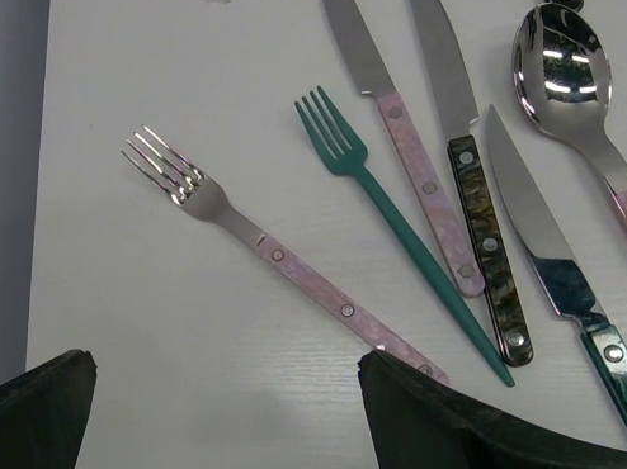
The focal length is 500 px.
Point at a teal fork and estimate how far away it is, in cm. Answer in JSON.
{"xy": [339, 147], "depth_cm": 26.6}
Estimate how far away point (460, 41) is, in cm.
26.2
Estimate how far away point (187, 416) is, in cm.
26.5
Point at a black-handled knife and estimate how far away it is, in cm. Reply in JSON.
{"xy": [447, 71], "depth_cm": 25.8}
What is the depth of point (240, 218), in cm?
27.6
